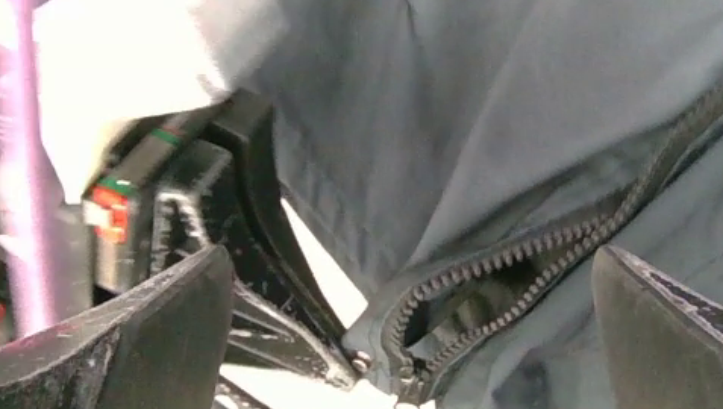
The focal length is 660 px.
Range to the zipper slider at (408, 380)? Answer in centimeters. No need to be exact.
Its depth is about 25 centimeters.
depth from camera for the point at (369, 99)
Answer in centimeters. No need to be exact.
31 centimeters from the camera.
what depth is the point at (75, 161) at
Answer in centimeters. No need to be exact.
Estimated at 20 centimeters.
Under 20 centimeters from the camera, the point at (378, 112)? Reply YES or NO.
NO
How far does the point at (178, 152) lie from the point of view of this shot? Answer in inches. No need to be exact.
I'd say 8 inches.
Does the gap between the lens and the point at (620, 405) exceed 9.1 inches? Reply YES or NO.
NO
